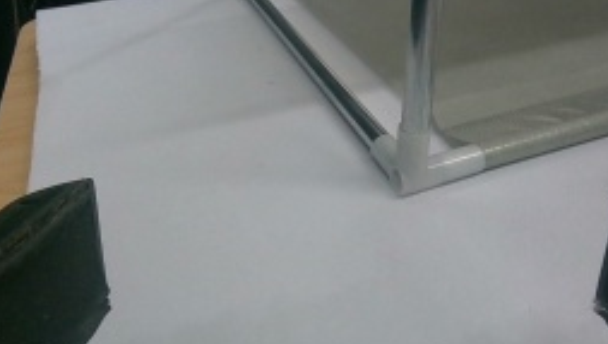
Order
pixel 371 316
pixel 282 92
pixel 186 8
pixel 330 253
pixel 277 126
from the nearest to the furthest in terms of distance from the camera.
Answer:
pixel 371 316 → pixel 330 253 → pixel 277 126 → pixel 282 92 → pixel 186 8

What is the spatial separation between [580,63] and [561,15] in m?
0.066

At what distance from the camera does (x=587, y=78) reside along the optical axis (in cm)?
25.4

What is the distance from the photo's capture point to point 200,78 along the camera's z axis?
0.933 feet

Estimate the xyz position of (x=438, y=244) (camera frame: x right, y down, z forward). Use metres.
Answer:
(0.046, 0.024, 0.176)

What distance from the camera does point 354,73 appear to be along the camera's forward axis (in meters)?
0.274

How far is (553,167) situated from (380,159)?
0.068 metres

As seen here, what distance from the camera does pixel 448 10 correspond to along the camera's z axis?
334 mm

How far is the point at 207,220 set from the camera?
7.61 inches

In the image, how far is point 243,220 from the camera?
19.2 cm

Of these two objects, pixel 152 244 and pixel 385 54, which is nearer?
pixel 152 244

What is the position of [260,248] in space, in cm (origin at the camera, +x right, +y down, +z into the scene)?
(-1.5, 2.7, 18.0)

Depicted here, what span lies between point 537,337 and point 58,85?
0.859ft

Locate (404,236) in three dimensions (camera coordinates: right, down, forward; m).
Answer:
(0.035, 0.023, 0.180)

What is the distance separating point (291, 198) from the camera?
20.0cm

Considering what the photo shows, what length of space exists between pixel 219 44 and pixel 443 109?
0.149 metres

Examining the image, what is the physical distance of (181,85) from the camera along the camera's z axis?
0.915 ft

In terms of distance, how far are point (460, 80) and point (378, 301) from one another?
14.3cm

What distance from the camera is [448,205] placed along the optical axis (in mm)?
192

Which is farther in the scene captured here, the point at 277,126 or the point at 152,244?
the point at 277,126

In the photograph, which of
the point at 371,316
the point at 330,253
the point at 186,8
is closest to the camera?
the point at 371,316

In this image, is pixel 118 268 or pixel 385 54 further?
pixel 385 54

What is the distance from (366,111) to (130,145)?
0.351 ft
